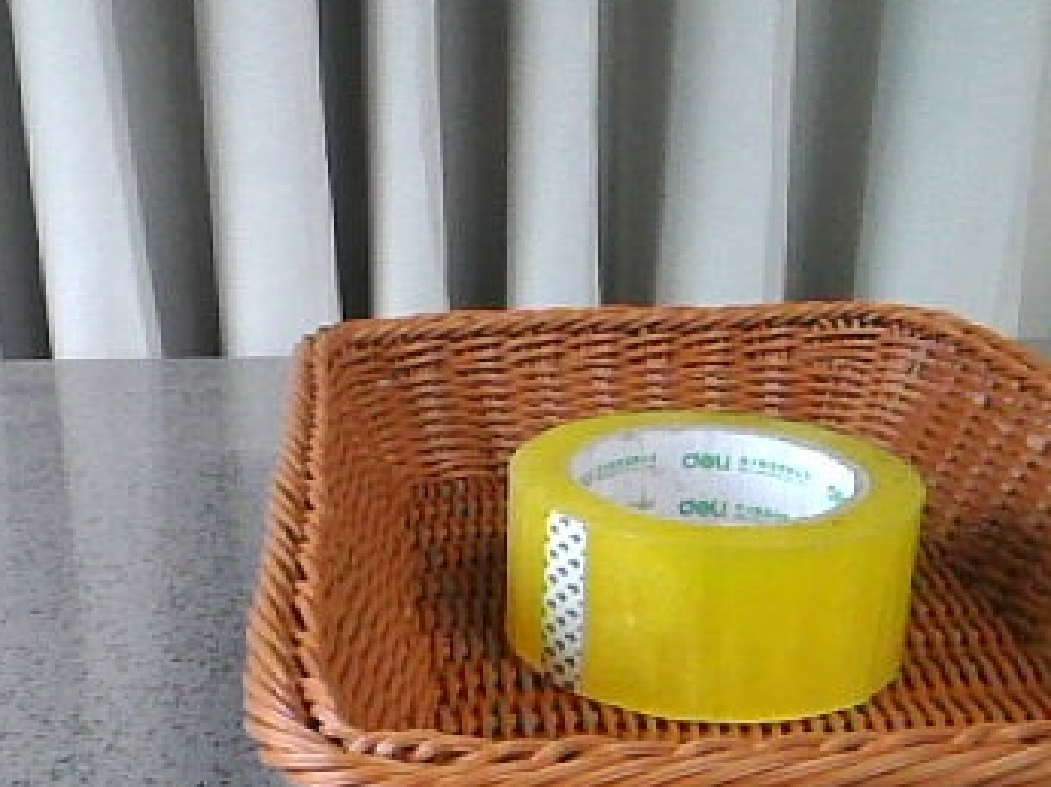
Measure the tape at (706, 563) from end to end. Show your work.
Real size ≈ 10.5 cm
Edge pixels: (508, 568), (909, 568)
Size in the image = 909 - 508 = 401 px
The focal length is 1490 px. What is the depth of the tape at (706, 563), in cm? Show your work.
Depth = focal length × real size / size in the image = 1490 × 10.5 / 401 = 39.0 cm
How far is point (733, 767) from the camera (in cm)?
26.0
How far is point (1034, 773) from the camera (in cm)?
25.8
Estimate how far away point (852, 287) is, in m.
0.795
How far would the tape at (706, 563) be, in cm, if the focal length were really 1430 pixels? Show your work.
Depth = focal length × real size / size in the image = 1430 × 10.5 / 401 = 37.4 cm
